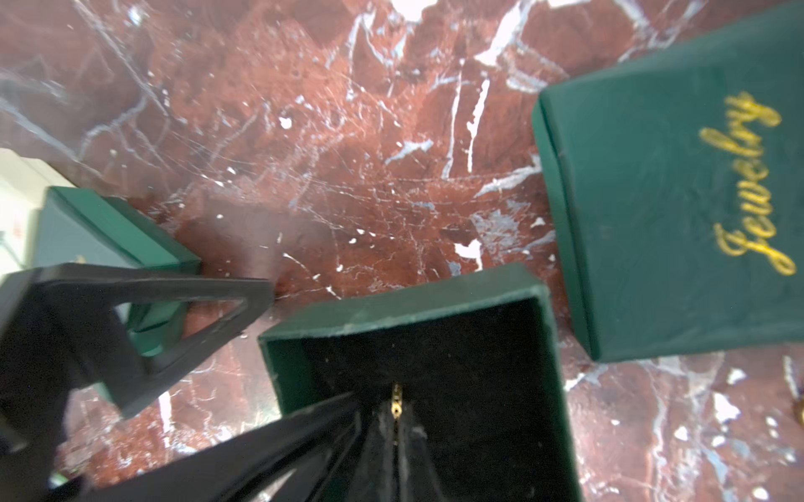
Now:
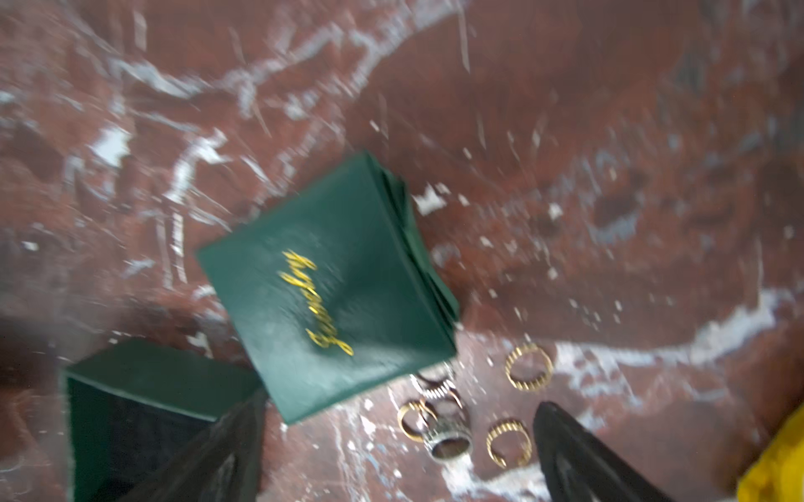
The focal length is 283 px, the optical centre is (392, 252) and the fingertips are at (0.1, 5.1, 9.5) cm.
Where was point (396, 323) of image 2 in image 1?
out of view
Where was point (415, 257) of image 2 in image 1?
out of view
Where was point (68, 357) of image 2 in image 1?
[294, 256]
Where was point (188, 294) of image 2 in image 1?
[470, 187]
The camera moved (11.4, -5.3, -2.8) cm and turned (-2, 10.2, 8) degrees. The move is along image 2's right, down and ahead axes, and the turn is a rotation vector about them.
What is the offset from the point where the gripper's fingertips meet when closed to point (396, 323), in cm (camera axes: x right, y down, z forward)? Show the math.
Match in image 1: out of view, so can't triangulate
Depth: about 11.3 cm
Right of the camera = (x - centre x) * depth / focal length = (396 - 392) * 11.3 / 283 = 0.2 cm
Down from the camera = (y - centre y) * depth / focal length = (323 - 252) * 11.3 / 283 = 2.8 cm
Offset = (right, down, depth) - fingertips = (0.2, 2.8, 11.3) - (0.1, 5.1, 9.5) = (0.1, -2.3, 1.8) cm
Between the fingers? no
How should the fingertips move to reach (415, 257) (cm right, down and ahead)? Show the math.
Match in image 1: out of view, so can't triangulate
Depth: about 11.1 cm
Right of the camera = (x - centre x) * depth / focal length = (415 - 392) * 11.1 / 283 = 0.9 cm
Down from the camera = (y - centre y) * depth / focal length = (257 - 252) * 11.1 / 283 = 0.2 cm
Offset = (right, down, depth) - fingertips = (0.9, 0.2, 11.1) - (0.1, 5.1, 9.5) = (0.8, -4.9, 1.6) cm
Between the fingers? no
